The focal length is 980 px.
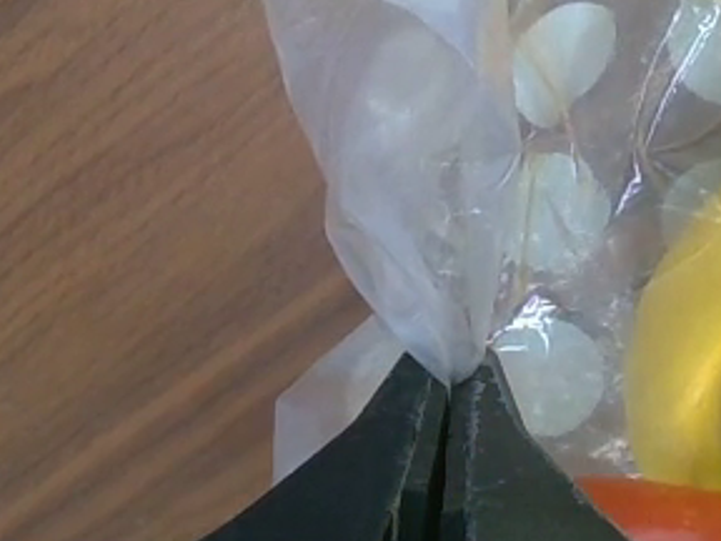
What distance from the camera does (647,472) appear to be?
17.3cm

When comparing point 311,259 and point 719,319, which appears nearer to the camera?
point 719,319

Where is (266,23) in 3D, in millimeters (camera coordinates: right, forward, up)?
(-22, 235, 59)

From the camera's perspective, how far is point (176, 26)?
0.794 ft

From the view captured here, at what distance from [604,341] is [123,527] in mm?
187

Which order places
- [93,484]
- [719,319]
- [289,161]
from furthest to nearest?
[93,484], [289,161], [719,319]

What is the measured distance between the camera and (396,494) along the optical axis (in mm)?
92

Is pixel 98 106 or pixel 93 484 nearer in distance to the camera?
pixel 98 106

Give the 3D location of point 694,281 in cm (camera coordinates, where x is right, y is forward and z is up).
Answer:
(5.9, 16.6, -0.2)

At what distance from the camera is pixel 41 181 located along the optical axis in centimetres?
26.9

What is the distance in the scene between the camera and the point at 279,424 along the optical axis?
27.5 cm

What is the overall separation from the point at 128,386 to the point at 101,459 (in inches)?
1.08

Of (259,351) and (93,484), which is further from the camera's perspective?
(93,484)

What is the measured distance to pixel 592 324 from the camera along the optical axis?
0.563ft

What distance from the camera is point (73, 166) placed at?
265 millimetres

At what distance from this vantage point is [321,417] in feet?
0.863

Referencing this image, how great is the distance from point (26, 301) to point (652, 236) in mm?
184

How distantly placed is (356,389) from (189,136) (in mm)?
77

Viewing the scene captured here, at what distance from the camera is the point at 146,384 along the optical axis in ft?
0.936

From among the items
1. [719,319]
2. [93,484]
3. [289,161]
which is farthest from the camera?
[93,484]

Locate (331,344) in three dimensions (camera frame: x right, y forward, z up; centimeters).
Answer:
(-0.7, 26.4, -1.9)

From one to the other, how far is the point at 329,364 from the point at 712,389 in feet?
0.397
